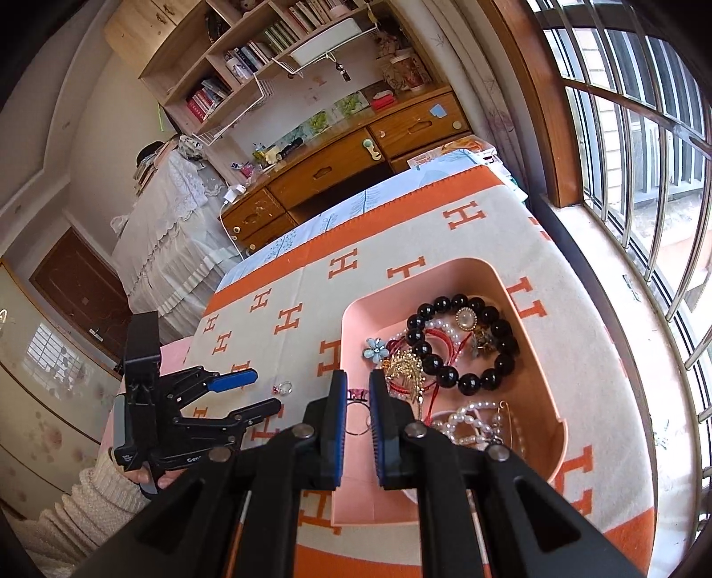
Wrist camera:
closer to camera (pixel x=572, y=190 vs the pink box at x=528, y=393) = The pink box at x=528, y=393.
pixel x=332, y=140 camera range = 872 mm.
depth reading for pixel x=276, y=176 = 1010 mm.
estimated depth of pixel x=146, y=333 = 175 mm.
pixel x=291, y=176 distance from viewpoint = 1008 mm.
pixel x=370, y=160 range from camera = 917 mm.
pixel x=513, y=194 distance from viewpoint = 278 mm.
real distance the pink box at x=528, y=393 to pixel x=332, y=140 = 1012 mm.
